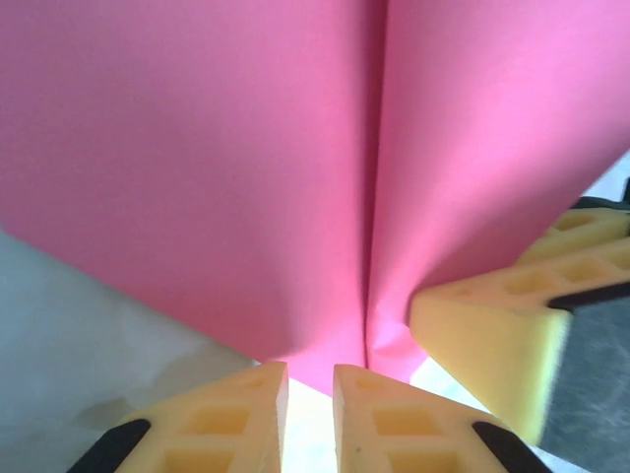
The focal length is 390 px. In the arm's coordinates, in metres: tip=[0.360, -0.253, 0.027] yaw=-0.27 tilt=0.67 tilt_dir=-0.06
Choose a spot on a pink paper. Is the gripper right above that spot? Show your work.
Pink paper: pixel (189, 143)
Where the gripper would land: (290, 362)
Gap right in the image ≈ -0.023 m
Gap up in the image ≈ 0.057 m
Image right, in the arm's axes = (cos(yaw), sin(yaw)) = (cos(-0.27), sin(-0.27)) = (0.964, -0.267)
Image up, in the arm's axes = (-sin(yaw), cos(yaw)) = (0.267, 0.964)
Move = gap right × image right + gap up × image up = -0.023 × (0.964, -0.267) + 0.057 × (0.267, 0.964) = (-0.007, 0.061) m
Goal = tip + move = (0.360, -0.253) + (-0.007, 0.061) = (0.353, -0.192) m
Length of the move = √((-0.007)² + 0.061²) = 0.061 m
Lined up (within 0.02 m)? 0.061 ≥ 0.02, so no
